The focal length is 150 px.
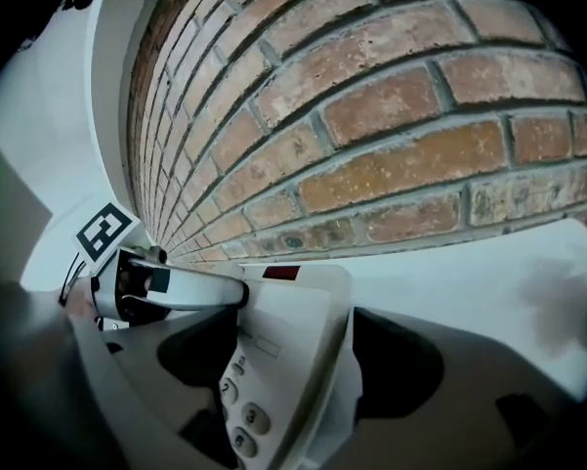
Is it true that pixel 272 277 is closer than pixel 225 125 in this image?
Yes

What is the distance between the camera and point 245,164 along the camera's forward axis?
191mm

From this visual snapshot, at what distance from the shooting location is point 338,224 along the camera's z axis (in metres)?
0.177

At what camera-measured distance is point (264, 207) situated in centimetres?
22.1

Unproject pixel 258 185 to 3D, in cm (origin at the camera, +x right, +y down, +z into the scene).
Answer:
(-5.0, -7.1, 20.2)

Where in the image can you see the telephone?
[285,321]

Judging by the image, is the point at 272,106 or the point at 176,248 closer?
the point at 272,106

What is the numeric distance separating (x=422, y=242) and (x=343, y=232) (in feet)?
0.310

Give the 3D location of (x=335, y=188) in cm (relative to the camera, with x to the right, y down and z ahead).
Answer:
(4.6, -5.1, 15.4)

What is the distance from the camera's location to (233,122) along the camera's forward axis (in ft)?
0.525

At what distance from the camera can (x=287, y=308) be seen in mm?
82

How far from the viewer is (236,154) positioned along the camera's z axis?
0.618ft

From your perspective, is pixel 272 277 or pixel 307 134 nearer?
pixel 272 277

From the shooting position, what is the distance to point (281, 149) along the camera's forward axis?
15.6cm

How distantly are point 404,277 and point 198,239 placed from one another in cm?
53.8

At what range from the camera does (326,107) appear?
0.112m

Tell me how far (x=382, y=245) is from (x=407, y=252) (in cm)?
3.2

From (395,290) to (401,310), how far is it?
0.022m
